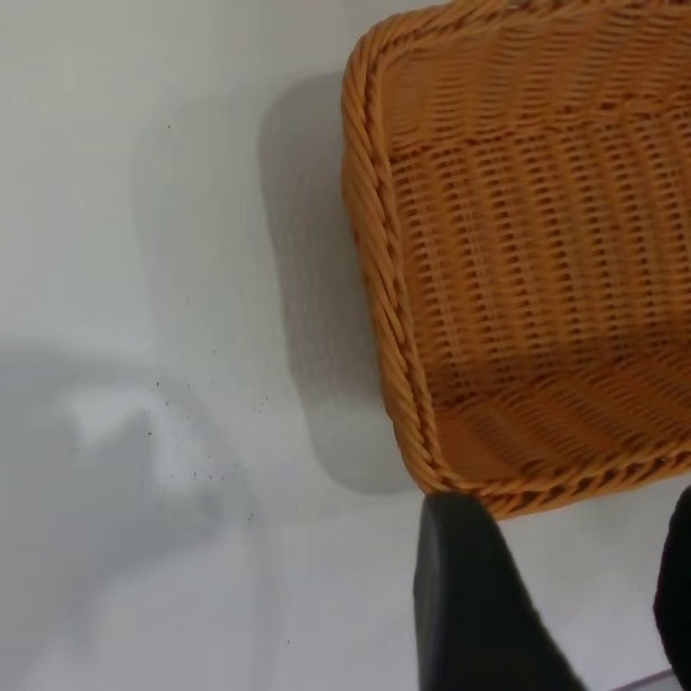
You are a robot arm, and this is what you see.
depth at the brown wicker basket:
17.4 inches
